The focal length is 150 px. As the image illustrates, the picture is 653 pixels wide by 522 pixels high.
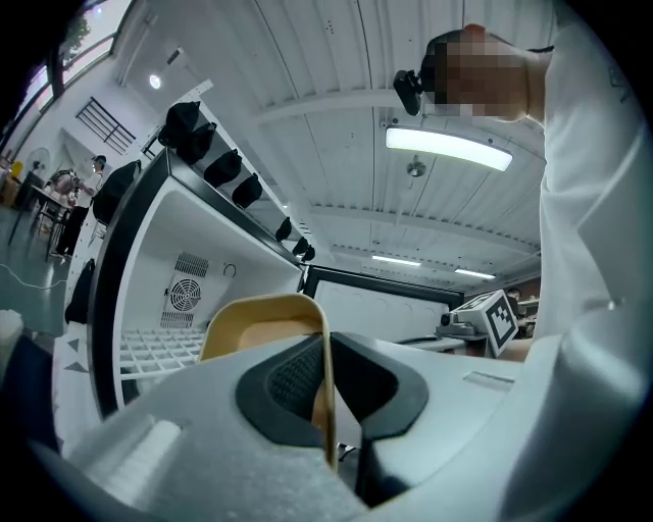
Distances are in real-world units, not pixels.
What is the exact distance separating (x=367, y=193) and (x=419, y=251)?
2.26 metres

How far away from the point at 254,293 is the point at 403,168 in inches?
84.11

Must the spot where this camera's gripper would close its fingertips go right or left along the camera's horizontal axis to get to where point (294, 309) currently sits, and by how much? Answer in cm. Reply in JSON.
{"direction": "left", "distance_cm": 3.5}

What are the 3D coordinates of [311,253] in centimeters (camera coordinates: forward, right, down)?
(207.0, -19.0, -6.4)

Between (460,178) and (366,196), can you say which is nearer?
(460,178)

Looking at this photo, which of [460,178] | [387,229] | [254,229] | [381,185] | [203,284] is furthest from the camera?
[387,229]

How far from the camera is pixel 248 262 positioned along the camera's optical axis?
0.46m

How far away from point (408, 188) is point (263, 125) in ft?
6.65

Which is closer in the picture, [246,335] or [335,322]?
[246,335]

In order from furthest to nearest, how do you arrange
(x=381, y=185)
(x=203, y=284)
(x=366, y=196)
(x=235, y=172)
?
(x=366, y=196) > (x=381, y=185) > (x=235, y=172) > (x=203, y=284)

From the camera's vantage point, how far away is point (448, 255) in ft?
10.79

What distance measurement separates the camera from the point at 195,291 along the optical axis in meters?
0.32

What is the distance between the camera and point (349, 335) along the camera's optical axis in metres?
0.10

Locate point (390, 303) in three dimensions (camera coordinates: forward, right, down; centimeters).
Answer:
(35.4, 15.9, 11.2)

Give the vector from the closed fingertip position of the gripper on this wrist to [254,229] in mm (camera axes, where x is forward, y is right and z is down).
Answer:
(125, -124, -99)

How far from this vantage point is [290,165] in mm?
2103

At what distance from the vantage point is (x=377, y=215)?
2.68 meters

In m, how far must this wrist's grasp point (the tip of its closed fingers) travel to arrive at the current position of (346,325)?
0.28

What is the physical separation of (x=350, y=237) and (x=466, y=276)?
11.499 ft

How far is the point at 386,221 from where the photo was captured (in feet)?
8.56

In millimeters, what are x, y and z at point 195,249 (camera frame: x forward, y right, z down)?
(307, -316, -21)

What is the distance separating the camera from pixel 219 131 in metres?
0.60

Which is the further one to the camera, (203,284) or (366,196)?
(366,196)

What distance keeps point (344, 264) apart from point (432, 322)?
4259 millimetres

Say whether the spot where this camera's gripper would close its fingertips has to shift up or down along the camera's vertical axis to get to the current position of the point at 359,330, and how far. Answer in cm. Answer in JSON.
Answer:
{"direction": "down", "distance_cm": 12.5}

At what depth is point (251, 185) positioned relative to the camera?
882mm

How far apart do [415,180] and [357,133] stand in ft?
3.28
